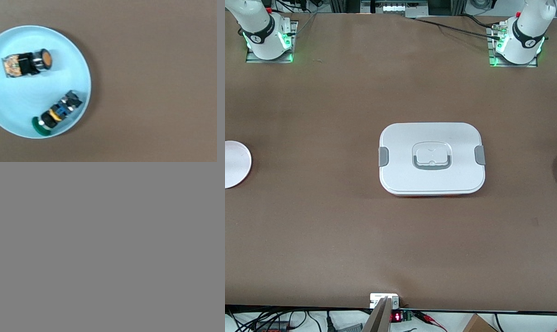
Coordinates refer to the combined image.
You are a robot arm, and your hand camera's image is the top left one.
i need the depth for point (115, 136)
Approximately 54.9 centimeters
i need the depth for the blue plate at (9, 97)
Approximately 57.1 centimeters
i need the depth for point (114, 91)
Approximately 53.6 centimeters
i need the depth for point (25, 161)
Approximately 58.7 centimeters
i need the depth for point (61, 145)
Approximately 56.9 centimeters
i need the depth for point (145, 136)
Approximately 53.9 centimeters
